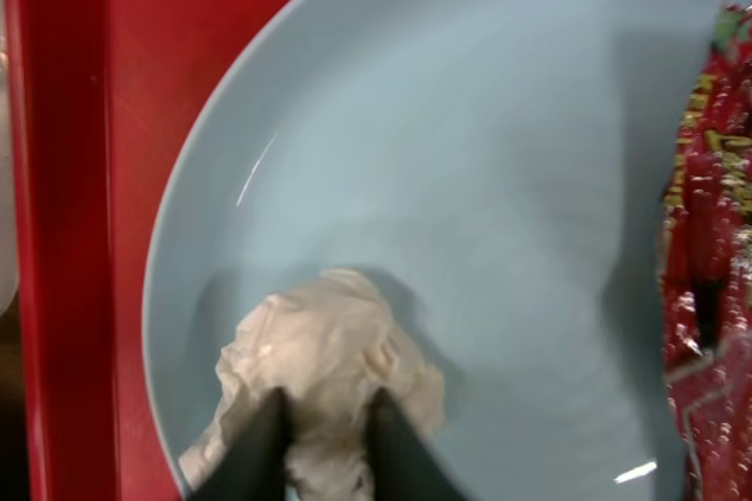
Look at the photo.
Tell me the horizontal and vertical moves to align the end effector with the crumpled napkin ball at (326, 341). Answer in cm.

0.1 cm to the left; 1.6 cm up

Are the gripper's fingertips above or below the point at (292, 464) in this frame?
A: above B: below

A

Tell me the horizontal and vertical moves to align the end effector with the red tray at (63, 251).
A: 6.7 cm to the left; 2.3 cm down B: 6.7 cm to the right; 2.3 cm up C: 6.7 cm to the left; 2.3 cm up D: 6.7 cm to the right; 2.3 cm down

C

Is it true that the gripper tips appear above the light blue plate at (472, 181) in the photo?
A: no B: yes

A

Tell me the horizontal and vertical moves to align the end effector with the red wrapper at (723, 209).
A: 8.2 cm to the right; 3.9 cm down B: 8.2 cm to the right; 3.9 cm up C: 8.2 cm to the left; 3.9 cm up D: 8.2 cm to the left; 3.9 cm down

B

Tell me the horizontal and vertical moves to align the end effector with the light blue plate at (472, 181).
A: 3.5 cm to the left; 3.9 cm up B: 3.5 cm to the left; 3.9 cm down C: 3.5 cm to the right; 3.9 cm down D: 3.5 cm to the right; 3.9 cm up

D

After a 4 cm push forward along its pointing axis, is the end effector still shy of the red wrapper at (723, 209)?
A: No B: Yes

A

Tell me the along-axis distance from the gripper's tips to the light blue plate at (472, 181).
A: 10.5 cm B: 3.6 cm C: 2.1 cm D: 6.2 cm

B

